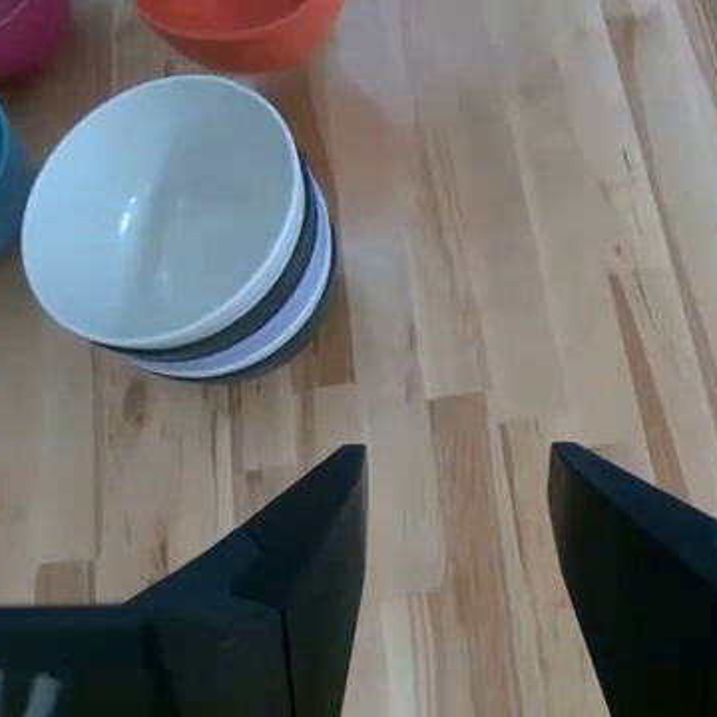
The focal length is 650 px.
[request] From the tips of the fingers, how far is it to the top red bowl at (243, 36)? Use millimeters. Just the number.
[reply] 363
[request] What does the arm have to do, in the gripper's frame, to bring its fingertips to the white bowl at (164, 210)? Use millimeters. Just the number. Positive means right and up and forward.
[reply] (-159, 2, 308)
